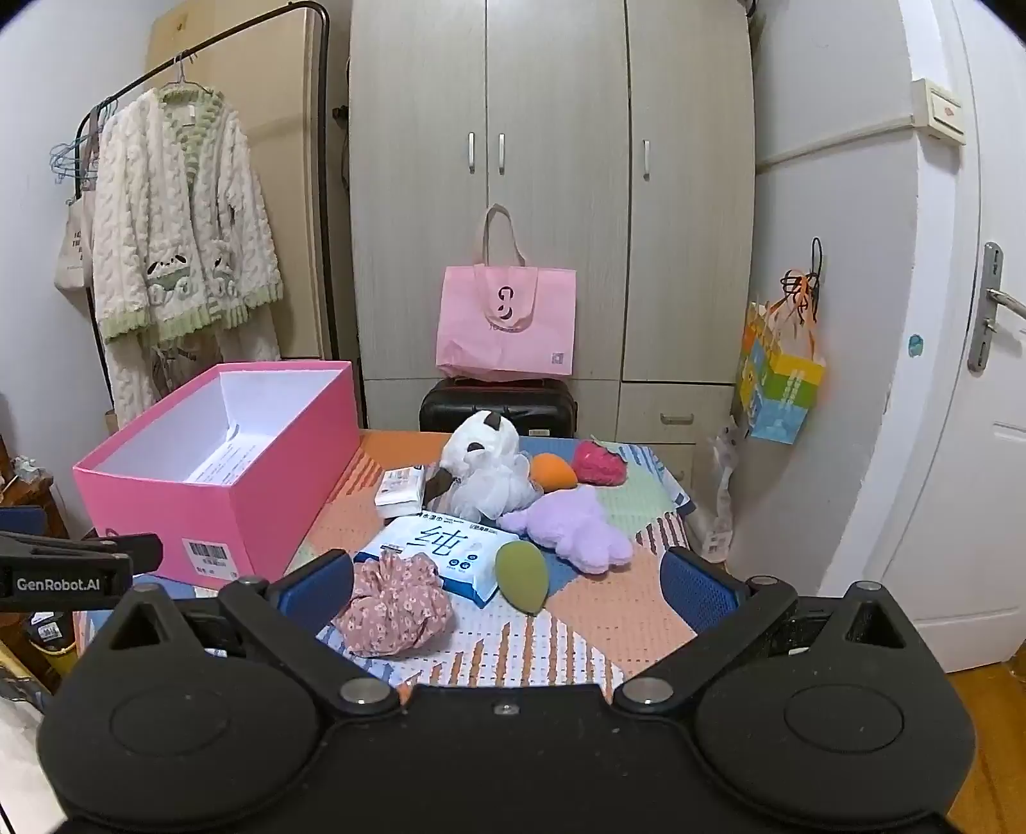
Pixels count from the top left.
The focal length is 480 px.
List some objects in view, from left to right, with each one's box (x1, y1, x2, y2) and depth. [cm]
1. pink cardboard box: [74, 361, 360, 588], 51.3 cm
2. white knit cardigan: [93, 88, 283, 425], 84.6 cm
3. pink floral scrunchie: [335, 550, 453, 657], 30.0 cm
4. small white box: [374, 466, 425, 519], 42.8 cm
5. black suitcase: [419, 379, 577, 438], 105.7 cm
6. pink tote bag: [436, 204, 576, 382], 106.4 cm
7. panda plush toy: [440, 411, 519, 479], 48.1 cm
8. green oval plush toy: [495, 541, 548, 615], 34.5 cm
9. purple plush toy: [498, 485, 633, 574], 39.3 cm
10. orange plush toy: [530, 453, 578, 493], 47.6 cm
11. red strawberry plush: [571, 441, 627, 486], 49.4 cm

